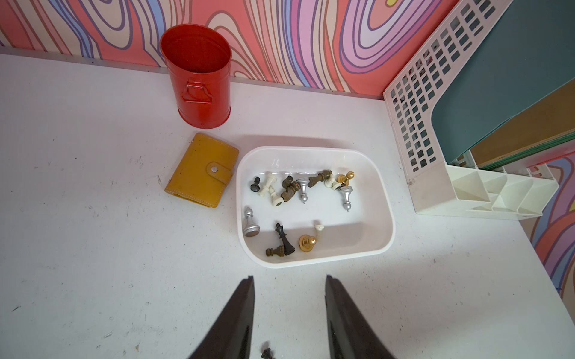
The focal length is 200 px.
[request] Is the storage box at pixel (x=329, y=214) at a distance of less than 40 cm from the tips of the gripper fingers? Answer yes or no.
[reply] yes
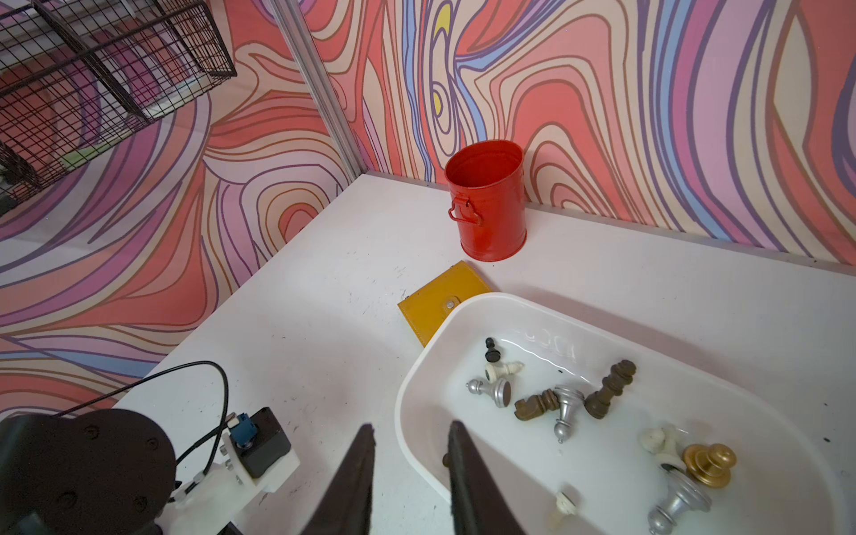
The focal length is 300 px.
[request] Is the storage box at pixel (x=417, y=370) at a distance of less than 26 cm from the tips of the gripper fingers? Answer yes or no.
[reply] yes
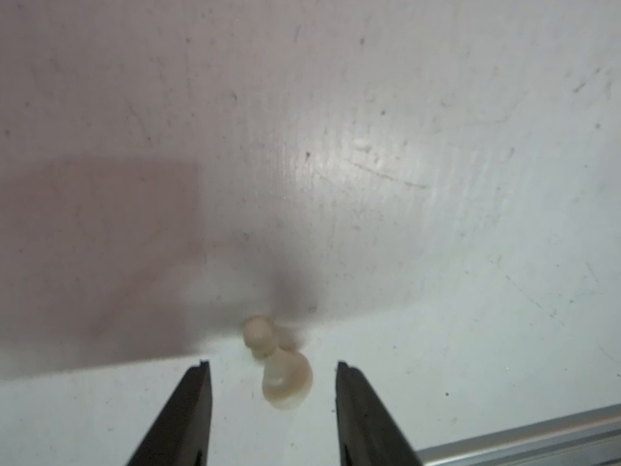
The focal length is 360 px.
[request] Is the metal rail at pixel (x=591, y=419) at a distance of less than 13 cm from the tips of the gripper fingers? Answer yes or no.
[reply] no
